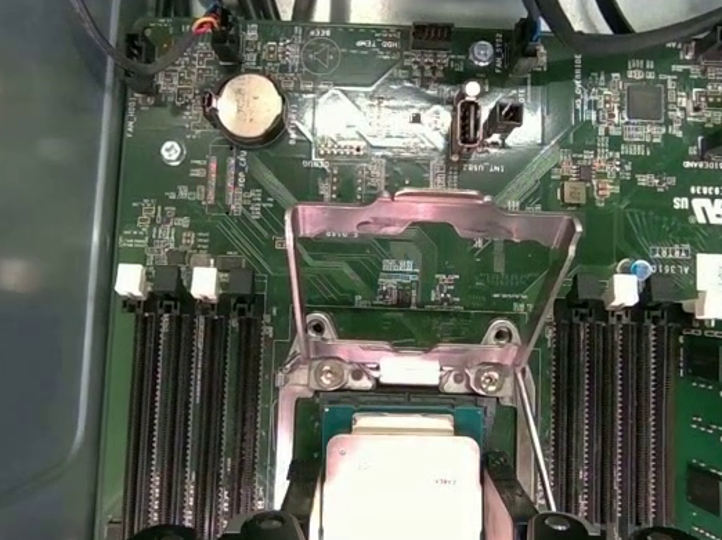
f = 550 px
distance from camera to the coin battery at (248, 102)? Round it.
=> I'd say 6in.
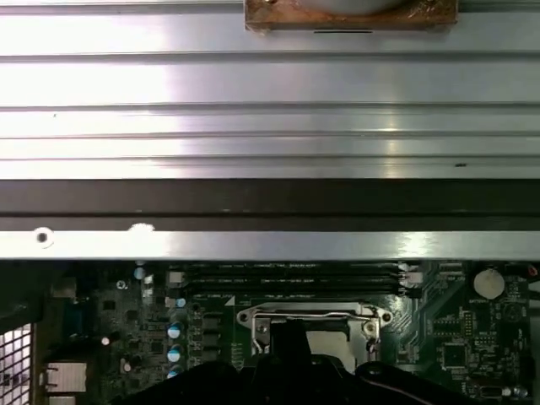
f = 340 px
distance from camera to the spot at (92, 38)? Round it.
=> I'd say 10in.
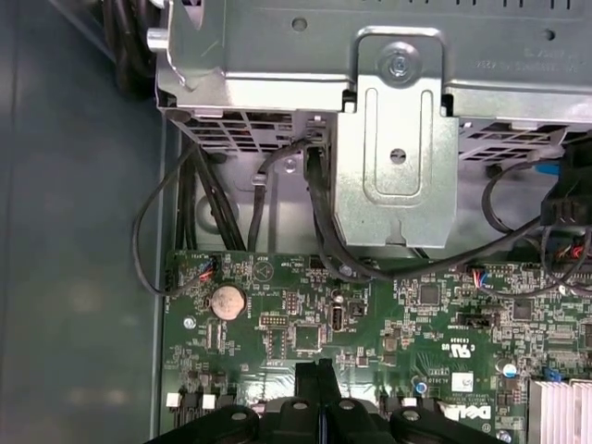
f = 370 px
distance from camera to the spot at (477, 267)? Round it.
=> I'd say 8in.
